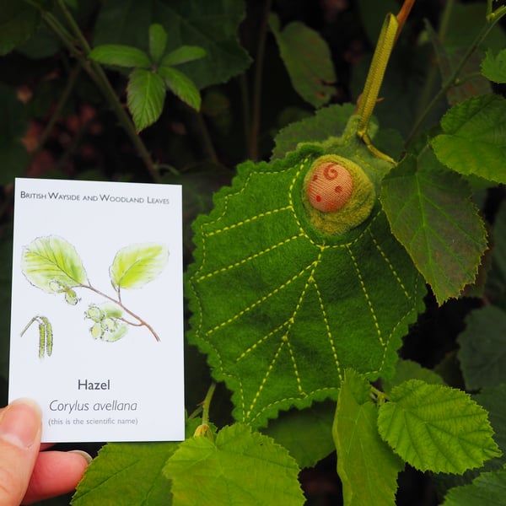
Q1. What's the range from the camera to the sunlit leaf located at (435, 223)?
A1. Approx. 33.0 centimetres.

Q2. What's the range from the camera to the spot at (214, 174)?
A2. Approx. 42.0 centimetres.

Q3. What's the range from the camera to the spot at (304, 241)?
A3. Approx. 33.4 centimetres.

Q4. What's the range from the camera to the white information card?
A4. Approx. 33.8 centimetres.

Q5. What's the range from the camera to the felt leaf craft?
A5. Approx. 33.8 centimetres.

